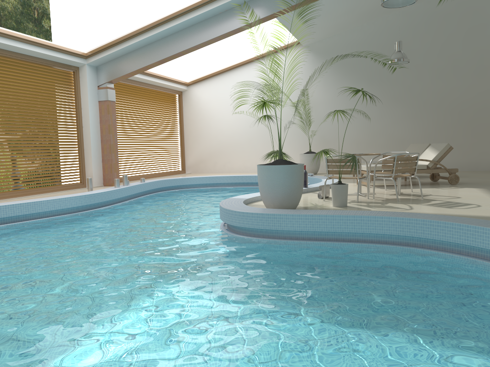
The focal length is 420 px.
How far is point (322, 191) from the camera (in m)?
7.16
